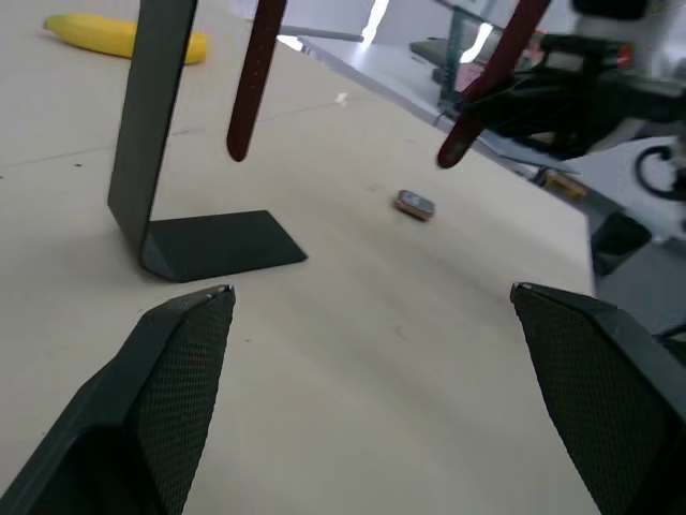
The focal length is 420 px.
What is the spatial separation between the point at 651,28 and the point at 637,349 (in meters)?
0.25

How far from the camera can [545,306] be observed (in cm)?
8.8

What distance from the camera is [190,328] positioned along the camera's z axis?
0.08m

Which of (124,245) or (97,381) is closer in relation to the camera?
(97,381)

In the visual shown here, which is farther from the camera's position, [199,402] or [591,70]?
[591,70]

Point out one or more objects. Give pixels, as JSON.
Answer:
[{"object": "tabletop", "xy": [354, 355]}]

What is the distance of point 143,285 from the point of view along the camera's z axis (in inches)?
8.95

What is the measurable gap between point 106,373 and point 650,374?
0.08 meters

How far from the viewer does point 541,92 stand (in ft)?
0.74

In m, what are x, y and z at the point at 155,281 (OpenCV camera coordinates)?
(-0.103, 0.013, 0.233)

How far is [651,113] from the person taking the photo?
0.728 ft

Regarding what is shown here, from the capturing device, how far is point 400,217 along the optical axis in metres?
0.42

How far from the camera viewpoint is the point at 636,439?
6.2cm

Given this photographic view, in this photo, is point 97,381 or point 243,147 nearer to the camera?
point 97,381

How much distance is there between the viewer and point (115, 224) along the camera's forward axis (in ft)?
0.84

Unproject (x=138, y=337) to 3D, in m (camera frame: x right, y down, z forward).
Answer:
(-0.033, 0.013, 0.069)

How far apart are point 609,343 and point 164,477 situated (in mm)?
73

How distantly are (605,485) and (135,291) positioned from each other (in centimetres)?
21.8
